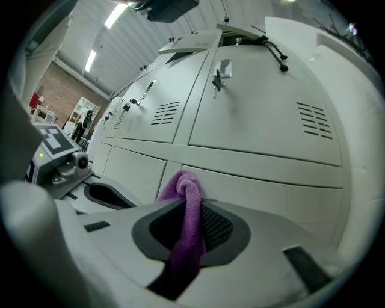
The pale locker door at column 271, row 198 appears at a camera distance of 7.7 cm.
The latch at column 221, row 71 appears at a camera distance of 16.9 cm.
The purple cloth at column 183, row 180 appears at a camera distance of 10.6 cm.
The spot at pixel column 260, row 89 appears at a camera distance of 12.0 cm.
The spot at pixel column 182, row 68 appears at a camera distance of 24.8 cm.
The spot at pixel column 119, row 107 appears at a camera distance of 40.0 cm.
